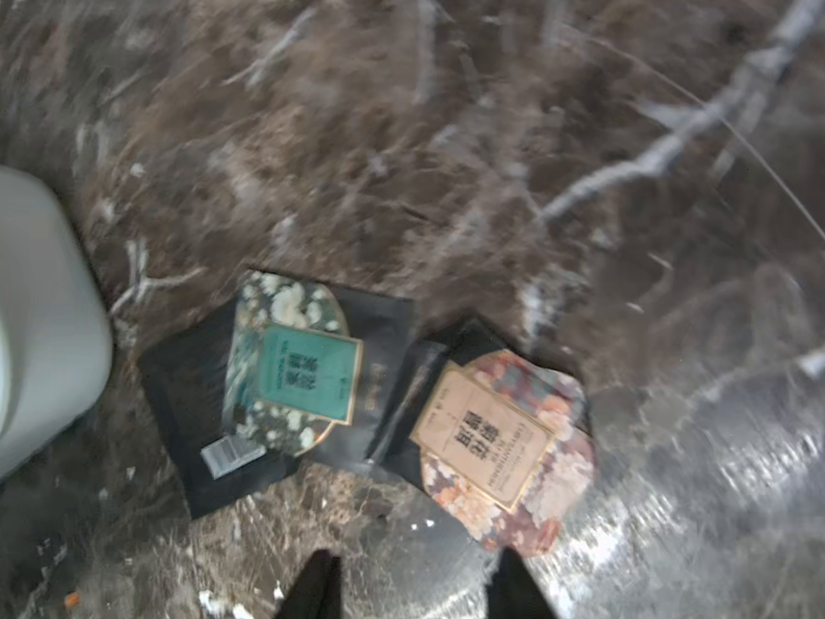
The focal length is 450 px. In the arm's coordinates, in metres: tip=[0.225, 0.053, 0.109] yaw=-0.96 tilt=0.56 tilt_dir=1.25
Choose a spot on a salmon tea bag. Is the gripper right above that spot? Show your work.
Salmon tea bag: at (495, 445)
Going straight down, the gripper lands at: (491, 434)
Offset right in the picture: about 0.001 m
Offset up in the picture: about -0.004 m
Picture right, in the arm's axes = (cos(yaw), sin(yaw)) = (cos(-0.96), sin(-0.96)) = (0.574, -0.819)
Picture up, in the arm's axes = (-sin(yaw), cos(yaw)) = (0.819, 0.574)
Move = offset right * picture right + offset up * picture up = 0.001 * (0.574, -0.819) + (-0.004) * (0.819, 0.574) = (-0.003, -0.003) m
Goal = tip + move = (0.225, 0.053) + (-0.003, -0.003) = (0.222, 0.050) m
Distance to move = sqrt((-0.003)^2 + (-0.003)^2) = 0.004 m
Lined up (within 0.02 m)? 0.004 < 0.02, so yes
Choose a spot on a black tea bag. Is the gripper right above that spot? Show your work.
Black tea bag: at (189, 397)
Going straight down, the gripper lands at: (491, 434)
Offset right in the picture: about -0.160 m
Offset up in the picture: about 0.002 m
Picture right, in the arm's axes = (cos(yaw), sin(yaw)) = (cos(-0.96), sin(-0.96)) = (0.574, -0.819)
Picture up, in the arm's axes = (-sin(yaw), cos(yaw)) = (0.819, 0.574)
Move = offset right * picture right + offset up * picture up = -0.160 * (0.574, -0.819) + 0.002 * (0.819, 0.574) = (-0.090, 0.132) m
Goal = tip + move = (0.225, 0.053) + (-0.090, 0.132) = (0.135, 0.185) m
Distance to move = sqrt((-0.090)^2 + 0.132^2) = 0.160 m
Lined up (within 0.02 m)? 0.160 >= 0.02, so no
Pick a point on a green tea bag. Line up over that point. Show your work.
Green tea bag: at (303, 376)
Going straight down, the gripper lands at: (491, 434)
Offset right in the picture: about -0.089 m
Offset up in the picture: about 0.017 m
Picture right, in the arm's axes = (cos(yaw), sin(yaw)) = (cos(-0.96), sin(-0.96)) = (0.574, -0.819)
Picture up, in the arm's axes = (-sin(yaw), cos(yaw)) = (0.819, 0.574)
Move = offset right * picture right + offset up * picture up = -0.089 * (0.574, -0.819) + 0.017 * (0.819, 0.574) = (-0.037, 0.083) m
Goal = tip + move = (0.225, 0.053) + (-0.037, 0.083) = (0.188, 0.136) m
Distance to move = sqrt((-0.037)^2 + 0.083^2) = 0.091 m
Lined up before the move (within 0.02 m)? 0.091 >= 0.02, so no
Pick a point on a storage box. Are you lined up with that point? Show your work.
Storage box: at (37, 285)
Going straight down, the gripper lands at: (491, 434)
Offset right in the picture: about -0.220 m
Offset up in the picture: about 0.057 m
Picture right, in the arm's axes = (cos(yaw), sin(yaw)) = (cos(-0.96), sin(-0.96)) = (0.574, -0.819)
Picture up, in the arm's axes = (-sin(yaw), cos(yaw)) = (0.819, 0.574)
Move = offset right * picture right + offset up * picture up = -0.220 * (0.574, -0.819) + 0.057 * (0.819, 0.574) = (-0.080, 0.213) m
Goal = tip + move = (0.225, 0.053) + (-0.080, 0.213) = (0.145, 0.266) m
Distance to move = sqrt((-0.080)^2 + 0.213^2) = 0.228 m
Lined up (within 0.02 m)? 0.228 >= 0.02, so no
